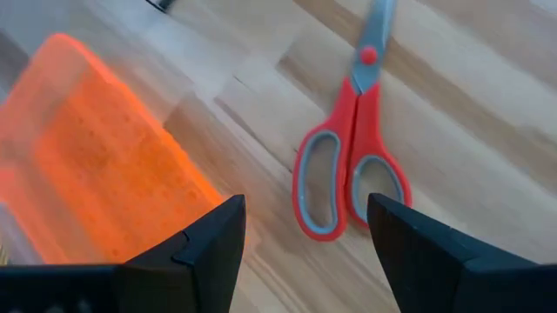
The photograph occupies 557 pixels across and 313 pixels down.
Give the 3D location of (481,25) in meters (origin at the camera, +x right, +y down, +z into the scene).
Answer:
(0.115, -0.078, 0.163)

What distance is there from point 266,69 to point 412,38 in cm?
9.6

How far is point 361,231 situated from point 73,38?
0.958ft

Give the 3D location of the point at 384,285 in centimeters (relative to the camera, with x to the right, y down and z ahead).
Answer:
(6.3, 8.0, 17.7)

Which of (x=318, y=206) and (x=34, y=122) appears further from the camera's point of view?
(x=34, y=122)

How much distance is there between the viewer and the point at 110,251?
0.742ft

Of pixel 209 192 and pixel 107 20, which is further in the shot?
pixel 107 20

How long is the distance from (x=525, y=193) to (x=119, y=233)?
0.28m

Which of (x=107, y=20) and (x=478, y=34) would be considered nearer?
(x=478, y=34)

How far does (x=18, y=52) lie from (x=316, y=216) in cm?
32.4

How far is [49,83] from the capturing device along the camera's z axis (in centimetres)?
23.6

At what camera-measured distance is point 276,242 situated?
19.3 centimetres

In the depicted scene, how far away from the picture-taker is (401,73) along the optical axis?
0.17m

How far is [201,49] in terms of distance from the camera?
0.712 ft

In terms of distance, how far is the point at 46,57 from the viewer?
251mm

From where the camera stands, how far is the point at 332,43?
0.19 m

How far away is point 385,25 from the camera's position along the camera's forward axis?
0.18 metres

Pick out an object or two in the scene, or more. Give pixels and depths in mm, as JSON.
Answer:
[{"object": "red-handled scissors", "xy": [352, 165], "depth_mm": 179}]
